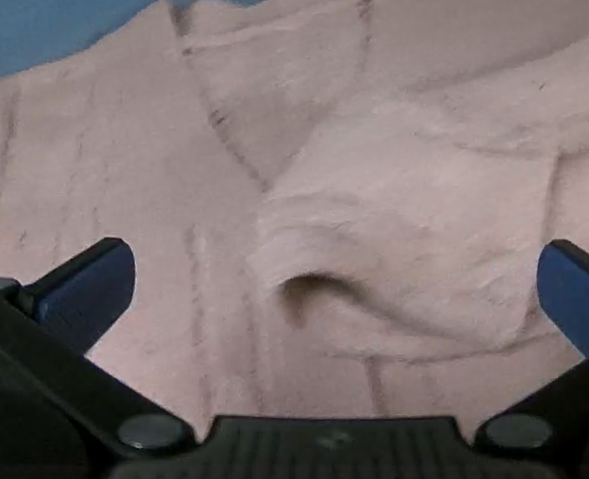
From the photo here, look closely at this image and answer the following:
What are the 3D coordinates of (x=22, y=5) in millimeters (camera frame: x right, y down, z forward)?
(-199, -158, 398)

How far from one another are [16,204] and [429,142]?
201mm

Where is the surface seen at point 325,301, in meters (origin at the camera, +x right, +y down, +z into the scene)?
(0.011, 0.023, 0.232)

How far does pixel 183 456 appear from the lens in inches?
2.56

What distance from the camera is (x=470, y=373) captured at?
22.0cm

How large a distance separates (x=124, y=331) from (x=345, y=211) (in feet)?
0.341

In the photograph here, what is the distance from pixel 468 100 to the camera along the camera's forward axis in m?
0.264

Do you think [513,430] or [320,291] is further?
[320,291]

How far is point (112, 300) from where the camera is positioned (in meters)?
0.136

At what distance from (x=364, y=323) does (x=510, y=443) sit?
0.168 m

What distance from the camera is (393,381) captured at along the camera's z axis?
0.224 metres

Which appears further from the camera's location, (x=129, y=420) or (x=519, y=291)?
(x=519, y=291)

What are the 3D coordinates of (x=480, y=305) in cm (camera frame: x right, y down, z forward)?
(6.3, 2.4, 20.8)

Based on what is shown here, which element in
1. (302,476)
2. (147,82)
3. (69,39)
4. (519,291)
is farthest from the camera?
(69,39)

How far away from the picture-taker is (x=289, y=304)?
0.778ft

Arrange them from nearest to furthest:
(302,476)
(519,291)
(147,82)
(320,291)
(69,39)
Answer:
(302,476)
(519,291)
(320,291)
(147,82)
(69,39)

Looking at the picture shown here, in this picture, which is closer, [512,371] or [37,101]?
[512,371]

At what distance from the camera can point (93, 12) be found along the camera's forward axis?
1.244 ft

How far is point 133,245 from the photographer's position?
0.271m

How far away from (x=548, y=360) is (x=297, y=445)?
0.583 feet

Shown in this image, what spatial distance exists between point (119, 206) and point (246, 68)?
0.322ft

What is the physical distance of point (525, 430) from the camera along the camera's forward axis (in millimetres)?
66

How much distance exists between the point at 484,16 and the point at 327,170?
0.140m
